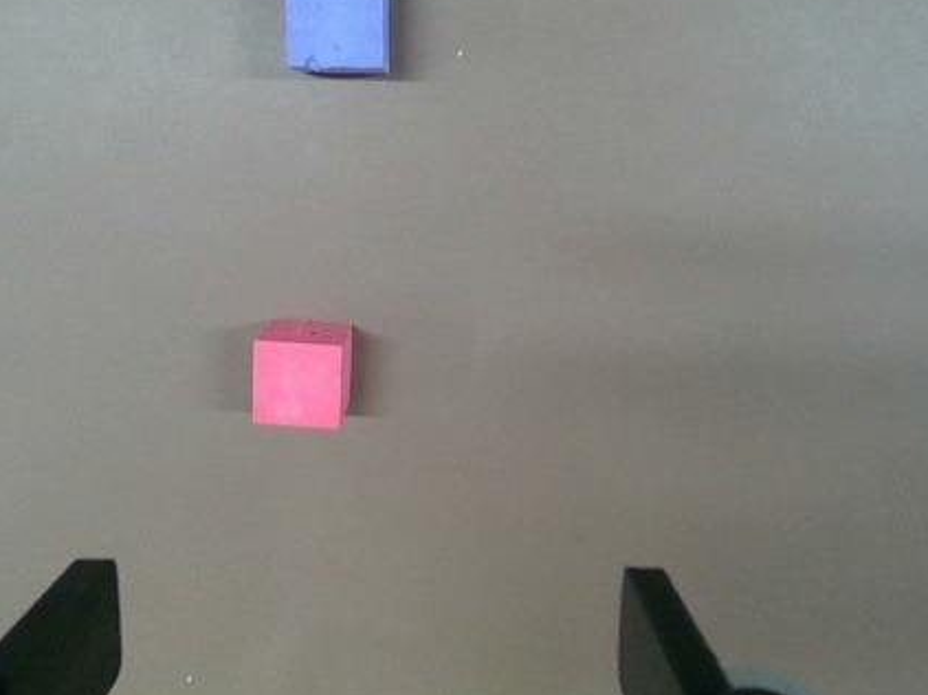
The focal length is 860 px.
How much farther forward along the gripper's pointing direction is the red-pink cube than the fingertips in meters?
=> ~0.404 metres
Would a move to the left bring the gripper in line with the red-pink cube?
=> Yes
